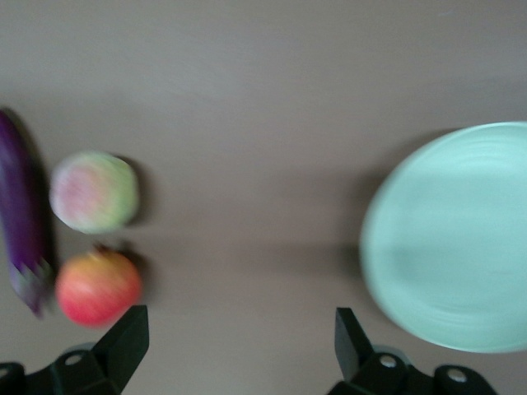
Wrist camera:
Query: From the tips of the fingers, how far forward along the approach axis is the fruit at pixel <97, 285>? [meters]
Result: Looks like 0.145 m.
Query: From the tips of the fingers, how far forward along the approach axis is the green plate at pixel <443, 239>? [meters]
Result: Looks like 0.151 m.
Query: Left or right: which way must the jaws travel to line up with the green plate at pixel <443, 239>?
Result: My answer: right.
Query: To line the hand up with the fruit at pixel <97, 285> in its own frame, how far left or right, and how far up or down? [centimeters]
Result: Go 15.3 cm left and 4.3 cm down.
